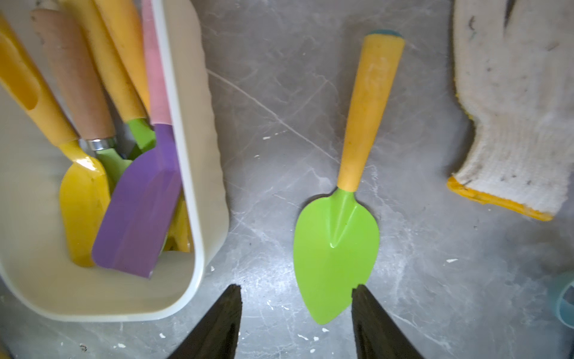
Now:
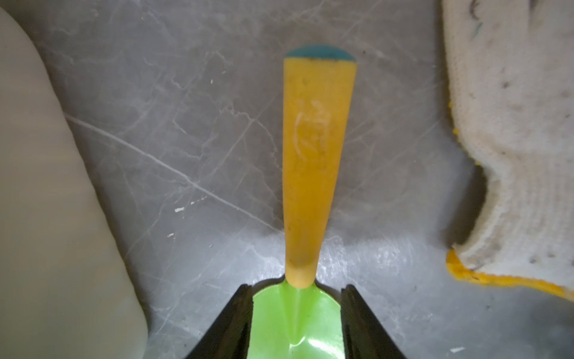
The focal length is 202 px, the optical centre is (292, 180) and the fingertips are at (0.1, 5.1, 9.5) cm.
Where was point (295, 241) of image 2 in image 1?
[352, 152]
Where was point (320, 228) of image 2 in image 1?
[370, 144]
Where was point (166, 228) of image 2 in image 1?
[254, 150]
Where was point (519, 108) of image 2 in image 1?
[497, 84]
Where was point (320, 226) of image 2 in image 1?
[370, 142]
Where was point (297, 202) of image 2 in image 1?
[360, 122]
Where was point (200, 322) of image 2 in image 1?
[265, 225]
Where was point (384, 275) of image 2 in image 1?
[403, 196]
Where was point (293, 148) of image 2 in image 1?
[364, 85]
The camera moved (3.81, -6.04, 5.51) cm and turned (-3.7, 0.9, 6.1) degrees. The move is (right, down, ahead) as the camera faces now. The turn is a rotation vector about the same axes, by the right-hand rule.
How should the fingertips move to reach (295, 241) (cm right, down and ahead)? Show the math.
Match in image 1: (352, 152)
Lens distortion: small
Without the rotation = (352, 152) rotated by (3.7, -0.9, -6.1) degrees = (345, 133)
Shift in y = 133 - 241 = -108 px
Pixels from centre = 133 - 180 = -47 px
Depth = (focal length * move down - pixels from centre * move ahead) / shift = (202 * (-6.04) - (-47) * 5.51) / (-108) = (-1220.08 - (-258.97)) / (-108) = -961.11 / (-108) = 8.9 cm
Right of the camera ≈ 0.1 cm
Down from the camera ≈ 2.5 cm
From the fingertips = (right, down, depth) - fingertips = (0.1, 2.5, 8.9) - (0.1, 5.1, 9.5) = (0.0, -2.6, -0.6) cm
If I closed now, would that point be between the fingertips? no
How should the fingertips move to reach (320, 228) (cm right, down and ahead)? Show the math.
Match in image 1: (370, 144)
Lens distortion: small
Without the rotation = (370, 144) rotated by (3.7, -0.9, -6.1) degrees = (363, 123)
Shift in y = 123 - 228 = -105 px
Pixels from centre = 123 - 180 = -57 px
Depth = (focal length * move down - pixels from centre * move ahead) / shift = (202 * (-6.04) - (-57) * 5.51) / (-105) = (-1220.08 - (-314.07)) / (-105) = -906.01 / (-105) = 8.6 cm
Right of the camera ≈ 1.2 cm
Down from the camera ≈ 1.9 cm
From the fingertips = (right, down, depth) - fingertips = (1.2, 1.9, 8.6) - (0.1, 5.1, 9.5) = (1.1, -3.2, -0.9) cm
If I closed now, would that point be between the fingertips? no
